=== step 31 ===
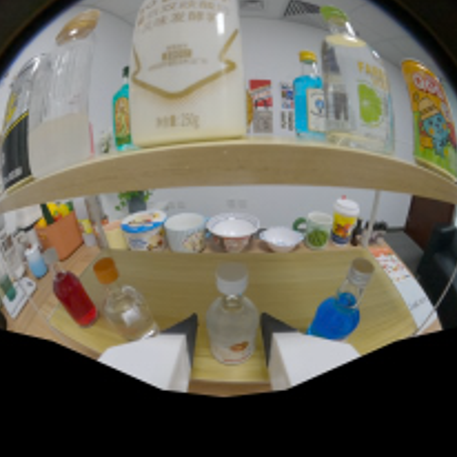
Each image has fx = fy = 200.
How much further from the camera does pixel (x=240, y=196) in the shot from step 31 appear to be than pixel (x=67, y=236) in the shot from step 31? 142.8 centimetres.
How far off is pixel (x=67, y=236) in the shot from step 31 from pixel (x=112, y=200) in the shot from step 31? 93.3 centimetres.
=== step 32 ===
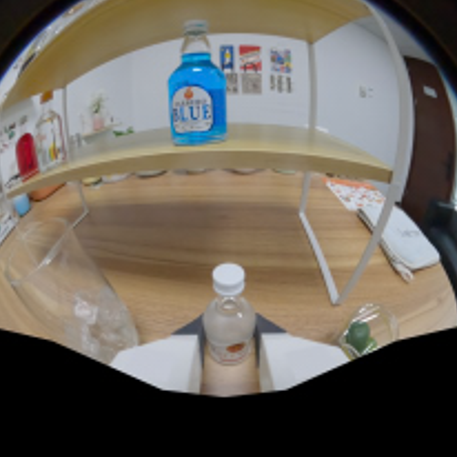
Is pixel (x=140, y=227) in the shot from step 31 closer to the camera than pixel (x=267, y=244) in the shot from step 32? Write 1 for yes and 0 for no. 0
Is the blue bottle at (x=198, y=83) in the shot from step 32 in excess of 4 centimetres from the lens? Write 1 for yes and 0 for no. 1
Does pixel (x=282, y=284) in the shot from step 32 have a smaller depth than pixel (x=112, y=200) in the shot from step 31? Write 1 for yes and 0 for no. 1
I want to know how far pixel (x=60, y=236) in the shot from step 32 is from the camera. 9.5 centimetres.
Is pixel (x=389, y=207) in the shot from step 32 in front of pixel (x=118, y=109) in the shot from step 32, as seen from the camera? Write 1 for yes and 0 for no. 1
